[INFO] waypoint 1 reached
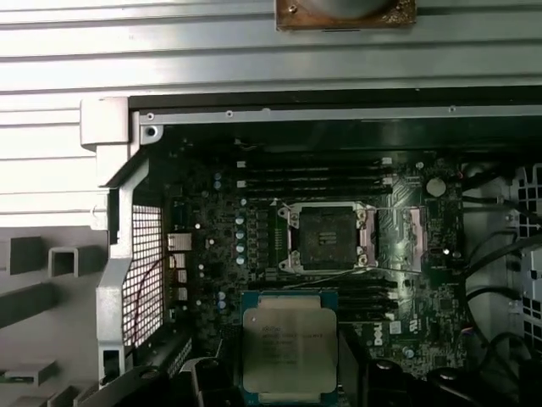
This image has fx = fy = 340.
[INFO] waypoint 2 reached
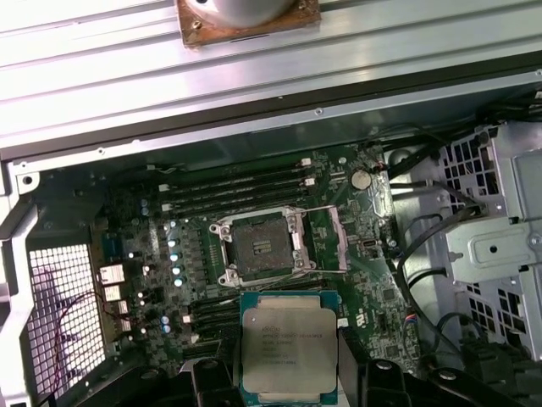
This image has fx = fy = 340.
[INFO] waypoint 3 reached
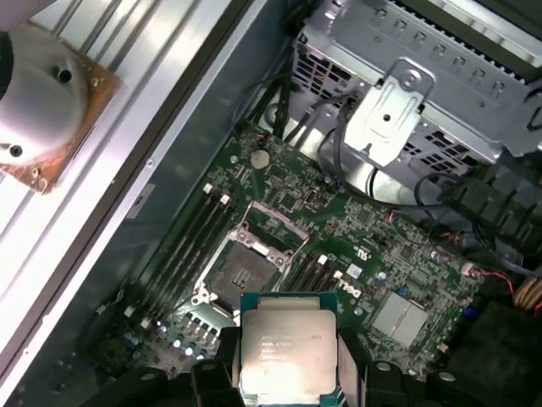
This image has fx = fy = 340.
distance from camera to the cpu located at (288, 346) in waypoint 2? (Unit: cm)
15.2 centimetres
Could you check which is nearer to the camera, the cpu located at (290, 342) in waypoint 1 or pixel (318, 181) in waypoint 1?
the cpu located at (290, 342) in waypoint 1
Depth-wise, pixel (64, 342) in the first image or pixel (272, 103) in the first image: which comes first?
pixel (272, 103) in the first image
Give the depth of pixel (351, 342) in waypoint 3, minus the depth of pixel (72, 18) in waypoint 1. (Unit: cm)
-25.4 centimetres
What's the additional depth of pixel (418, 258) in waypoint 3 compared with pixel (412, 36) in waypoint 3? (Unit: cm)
7.5 centimetres
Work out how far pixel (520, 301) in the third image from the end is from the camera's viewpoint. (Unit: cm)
35.5 centimetres
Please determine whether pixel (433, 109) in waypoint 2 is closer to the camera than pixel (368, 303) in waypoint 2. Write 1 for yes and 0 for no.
1
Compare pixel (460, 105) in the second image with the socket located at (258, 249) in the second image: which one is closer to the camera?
pixel (460, 105) in the second image
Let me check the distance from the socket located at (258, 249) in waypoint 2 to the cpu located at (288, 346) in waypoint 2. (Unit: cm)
20.1 centimetres
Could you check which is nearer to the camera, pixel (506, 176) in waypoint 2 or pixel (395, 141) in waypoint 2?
pixel (506, 176) in waypoint 2
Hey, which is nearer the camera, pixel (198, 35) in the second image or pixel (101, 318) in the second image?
pixel (101, 318) in the second image
